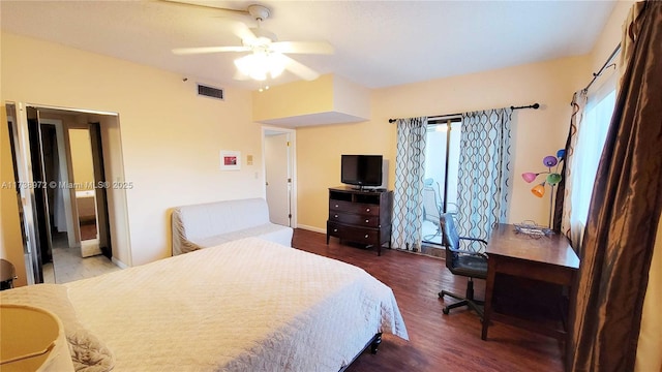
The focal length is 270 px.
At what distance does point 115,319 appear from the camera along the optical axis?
4.45 feet

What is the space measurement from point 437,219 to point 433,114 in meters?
1.68

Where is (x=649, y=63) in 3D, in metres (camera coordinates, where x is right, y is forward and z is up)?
(1.24, 1.05, 0.48)

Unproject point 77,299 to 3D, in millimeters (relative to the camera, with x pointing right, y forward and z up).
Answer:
(-1459, 1545, -651)

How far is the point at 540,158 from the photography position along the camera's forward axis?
321 centimetres

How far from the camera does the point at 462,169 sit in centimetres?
360

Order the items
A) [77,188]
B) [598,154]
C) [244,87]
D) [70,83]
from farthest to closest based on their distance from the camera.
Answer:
1. [244,87]
2. [77,188]
3. [70,83]
4. [598,154]

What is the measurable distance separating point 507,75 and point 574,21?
1.12 metres

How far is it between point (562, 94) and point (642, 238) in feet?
9.14

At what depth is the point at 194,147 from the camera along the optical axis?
12.4ft

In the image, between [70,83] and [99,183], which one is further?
[99,183]

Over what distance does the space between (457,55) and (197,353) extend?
341 centimetres

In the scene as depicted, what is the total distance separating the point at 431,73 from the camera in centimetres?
358

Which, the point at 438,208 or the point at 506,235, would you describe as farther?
the point at 438,208

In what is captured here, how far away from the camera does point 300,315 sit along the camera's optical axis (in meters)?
1.41

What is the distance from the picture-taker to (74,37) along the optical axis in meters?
2.55

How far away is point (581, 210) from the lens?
246 cm

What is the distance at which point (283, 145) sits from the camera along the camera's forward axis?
215 inches

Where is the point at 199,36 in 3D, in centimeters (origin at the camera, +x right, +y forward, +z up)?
(-123, 250, 139)

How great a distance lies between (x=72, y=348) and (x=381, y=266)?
10.3 feet

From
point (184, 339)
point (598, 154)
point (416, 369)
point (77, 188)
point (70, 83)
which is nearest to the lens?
point (184, 339)

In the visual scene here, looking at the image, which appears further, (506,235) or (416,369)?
(506,235)

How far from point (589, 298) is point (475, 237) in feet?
8.18
